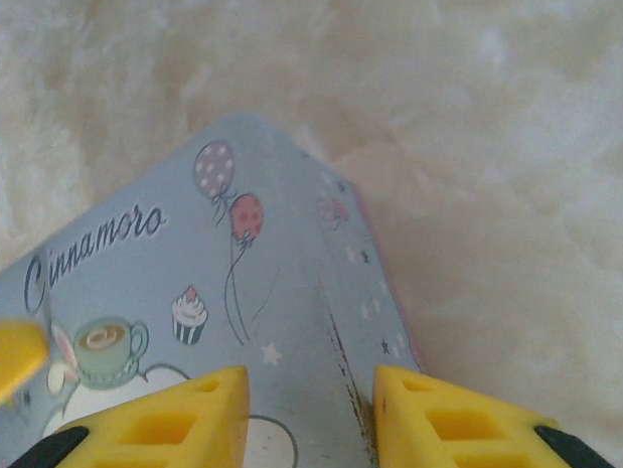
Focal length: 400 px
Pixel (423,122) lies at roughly 7 in from the camera.
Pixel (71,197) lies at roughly 11 in from the camera.
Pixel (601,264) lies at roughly 5 in from the camera.
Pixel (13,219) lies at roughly 12 in from the camera.
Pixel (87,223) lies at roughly 6 in from the camera.
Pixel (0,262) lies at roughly 12 in from the camera.
